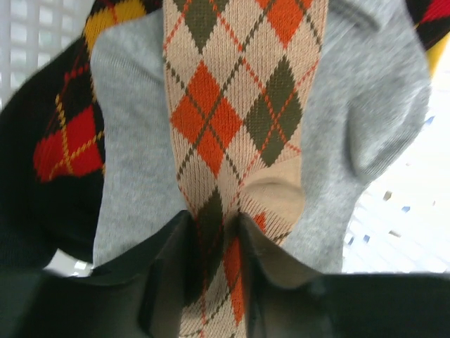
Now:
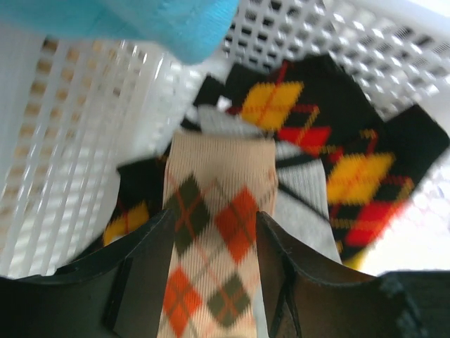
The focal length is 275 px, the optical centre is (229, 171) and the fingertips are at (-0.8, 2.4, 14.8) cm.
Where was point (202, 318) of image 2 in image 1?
[242, 148]
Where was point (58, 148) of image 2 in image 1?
out of view
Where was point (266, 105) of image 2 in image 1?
out of view
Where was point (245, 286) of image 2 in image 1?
[296, 87]
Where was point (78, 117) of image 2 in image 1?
out of view
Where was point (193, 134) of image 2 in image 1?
out of view
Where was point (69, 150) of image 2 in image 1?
out of view
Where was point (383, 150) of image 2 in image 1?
out of view
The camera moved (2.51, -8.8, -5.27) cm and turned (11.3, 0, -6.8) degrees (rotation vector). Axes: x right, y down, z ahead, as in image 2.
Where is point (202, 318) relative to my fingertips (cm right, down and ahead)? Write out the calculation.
Same point in image 1: (242, 148)
Lens distortion: small
Without the rotation = (242, 148) rotated by (-11.3, 0, 6.8) degrees = (241, 204)
Parallax in y = 204 - 318 = -114 px
Pixels from centre = 204 - 171 = 33 px
Depth = (focal length * move down - pixels from centre * move ahead) / parallax = (275 * (-8.8) - 33 * (-5.27)) / (-114) = (-2420 - (-173.91)) / (-114) = -2246.09 / (-114) = 19.7 cm
Right of the camera = (x - centre x) * depth / focal length = (202 - 229) * 19.7 / 275 = -1.9 cm
Down from the camera = (y - centre y) * depth / focal length = (318 - 171) * 19.7 / 275 = 10.5 cm
From the fingertips = (right, down, depth) - fingertips = (-1.9, 10.5, 19.7) - (-0.8, 2.4, 14.8) = (-1.1, 8.1, 4.9) cm
Between the fingers? no
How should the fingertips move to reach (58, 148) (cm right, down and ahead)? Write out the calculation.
Same point in image 1: out of view, so can't triangulate
Estimated depth: about 15.2 cm
Right of the camera: about -9.6 cm
Down from the camera: about -1.2 cm
From the fingertips = (right, down, depth) - fingertips = (-9.6, -1.2, 15.2) - (-0.8, 2.4, 14.8) = (-8.8, -3.6, 0.4) cm
Between the fingers? no
